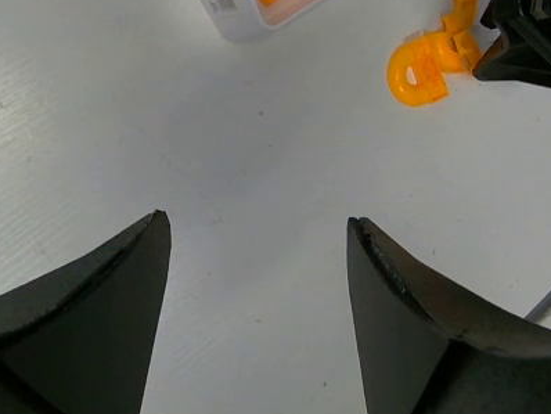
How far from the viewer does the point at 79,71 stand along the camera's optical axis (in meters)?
0.32

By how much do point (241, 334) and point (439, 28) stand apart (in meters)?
0.27

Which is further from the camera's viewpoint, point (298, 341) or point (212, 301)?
point (298, 341)

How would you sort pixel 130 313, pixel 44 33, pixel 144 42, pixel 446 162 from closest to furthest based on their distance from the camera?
pixel 130 313 → pixel 44 33 → pixel 144 42 → pixel 446 162

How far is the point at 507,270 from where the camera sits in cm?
45.8

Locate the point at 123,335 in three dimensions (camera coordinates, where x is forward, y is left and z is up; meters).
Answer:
(0.111, 0.030, -0.026)

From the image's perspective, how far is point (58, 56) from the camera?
1.018 feet

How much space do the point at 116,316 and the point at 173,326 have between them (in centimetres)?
26.4

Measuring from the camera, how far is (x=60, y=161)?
1.051 feet

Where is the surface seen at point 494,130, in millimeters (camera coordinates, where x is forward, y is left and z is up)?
(432, -177, 62)

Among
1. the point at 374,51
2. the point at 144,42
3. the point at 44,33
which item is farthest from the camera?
the point at 374,51

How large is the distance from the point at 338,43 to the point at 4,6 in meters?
0.21

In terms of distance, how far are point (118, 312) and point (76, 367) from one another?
20mm

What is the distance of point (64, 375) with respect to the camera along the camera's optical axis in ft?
0.27

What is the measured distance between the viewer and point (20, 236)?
0.32 metres

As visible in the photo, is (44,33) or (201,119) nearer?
(44,33)

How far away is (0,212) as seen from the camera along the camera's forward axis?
1.028 feet

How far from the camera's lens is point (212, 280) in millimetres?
366

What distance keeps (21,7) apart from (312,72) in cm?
18.5

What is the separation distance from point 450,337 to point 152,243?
82 millimetres

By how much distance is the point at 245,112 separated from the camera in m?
0.36

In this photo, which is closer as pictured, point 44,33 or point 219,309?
point 44,33

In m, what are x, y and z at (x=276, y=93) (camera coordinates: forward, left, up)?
(0.361, 0.000, 0.077)
